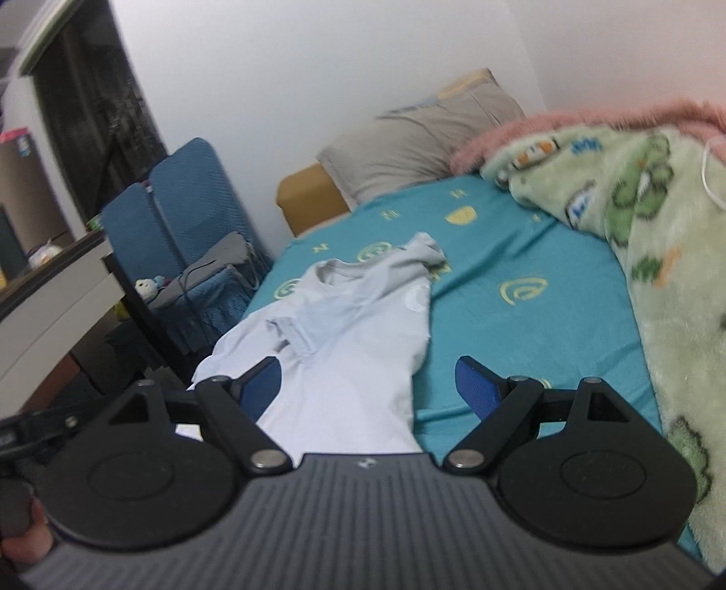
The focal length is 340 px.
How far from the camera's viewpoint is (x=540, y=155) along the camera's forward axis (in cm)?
57.8

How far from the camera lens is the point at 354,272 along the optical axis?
610 millimetres

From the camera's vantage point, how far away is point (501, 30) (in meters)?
0.949

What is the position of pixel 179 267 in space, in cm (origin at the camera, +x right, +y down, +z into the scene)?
(-87.3, -6.5, 138.4)

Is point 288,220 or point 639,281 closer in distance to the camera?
point 639,281

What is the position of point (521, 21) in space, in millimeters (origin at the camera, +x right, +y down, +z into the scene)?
(560, -954, 871)

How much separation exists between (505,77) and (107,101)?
1896 mm

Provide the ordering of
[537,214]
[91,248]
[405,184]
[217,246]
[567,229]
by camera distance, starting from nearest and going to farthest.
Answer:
[567,229], [537,214], [91,248], [405,184], [217,246]

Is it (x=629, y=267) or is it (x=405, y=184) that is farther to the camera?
(x=405, y=184)

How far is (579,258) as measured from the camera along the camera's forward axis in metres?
0.421

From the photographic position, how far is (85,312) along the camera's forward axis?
59.9 centimetres

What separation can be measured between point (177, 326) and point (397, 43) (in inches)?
51.30

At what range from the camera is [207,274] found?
3.518ft

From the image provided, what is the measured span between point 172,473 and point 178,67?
157.5 cm

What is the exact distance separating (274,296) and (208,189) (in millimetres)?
829

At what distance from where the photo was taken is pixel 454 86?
1018mm

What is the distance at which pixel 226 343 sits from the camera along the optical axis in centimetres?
59.7

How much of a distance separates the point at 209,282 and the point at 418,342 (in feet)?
2.865

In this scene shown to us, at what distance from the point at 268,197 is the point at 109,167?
1.009 meters

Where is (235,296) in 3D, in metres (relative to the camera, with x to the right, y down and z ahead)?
(-0.446, 0.050, 1.072)

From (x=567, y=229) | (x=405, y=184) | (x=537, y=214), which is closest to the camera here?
(x=567, y=229)

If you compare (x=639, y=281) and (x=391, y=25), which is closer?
(x=639, y=281)

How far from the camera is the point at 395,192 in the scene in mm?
948
